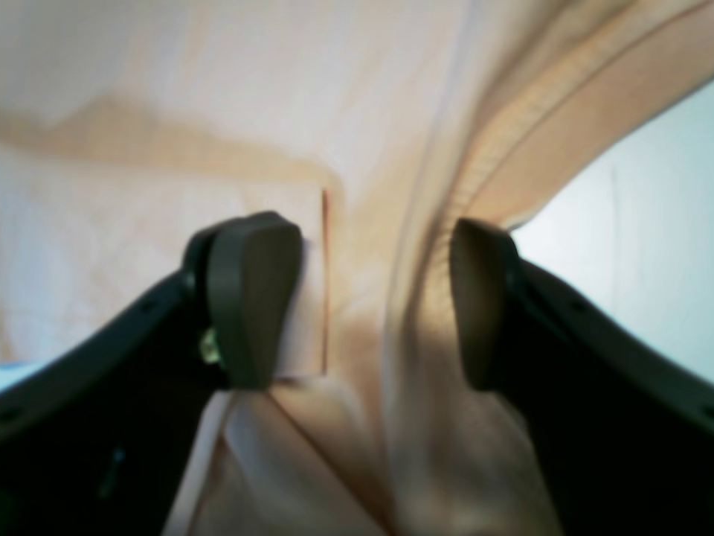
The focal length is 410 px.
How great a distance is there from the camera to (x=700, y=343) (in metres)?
0.12

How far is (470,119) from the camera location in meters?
0.11

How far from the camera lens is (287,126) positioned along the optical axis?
0.434 feet

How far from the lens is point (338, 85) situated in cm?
12.8

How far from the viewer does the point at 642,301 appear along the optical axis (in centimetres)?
12.5

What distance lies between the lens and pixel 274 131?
0.13 metres

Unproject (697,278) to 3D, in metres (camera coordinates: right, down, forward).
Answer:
(0.104, 0.003, 0.122)

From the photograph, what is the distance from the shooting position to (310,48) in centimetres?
13.2

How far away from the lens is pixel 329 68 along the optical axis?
12.9cm

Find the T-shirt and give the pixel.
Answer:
(111, 224)
